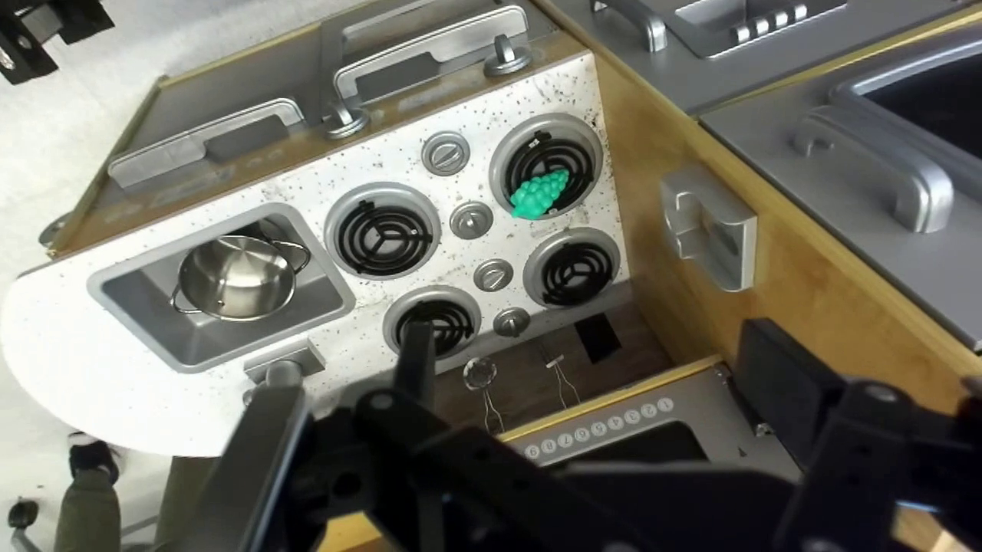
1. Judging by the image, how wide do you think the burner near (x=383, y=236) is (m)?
~0.106 m
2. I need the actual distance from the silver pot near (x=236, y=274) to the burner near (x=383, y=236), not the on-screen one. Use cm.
~18.9 cm
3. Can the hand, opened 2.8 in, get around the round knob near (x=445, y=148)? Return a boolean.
True
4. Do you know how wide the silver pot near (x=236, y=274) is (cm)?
~13.2 cm
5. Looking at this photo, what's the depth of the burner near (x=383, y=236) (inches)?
~25.7 in
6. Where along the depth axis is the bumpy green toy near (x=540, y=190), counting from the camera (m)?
~0.611 m
